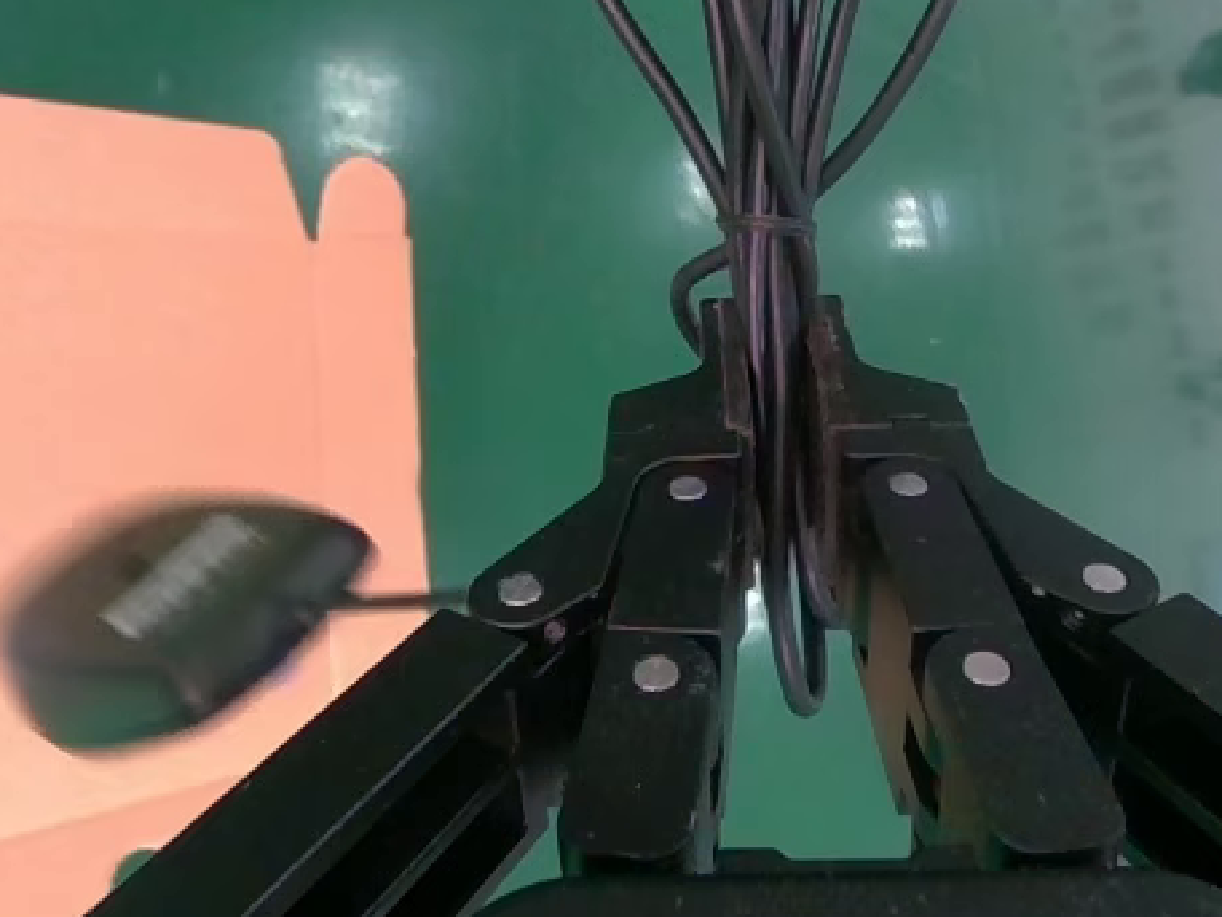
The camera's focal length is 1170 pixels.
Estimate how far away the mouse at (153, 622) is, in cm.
45.2
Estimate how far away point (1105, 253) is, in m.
1.751
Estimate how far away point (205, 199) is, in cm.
49.0
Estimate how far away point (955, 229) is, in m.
1.371
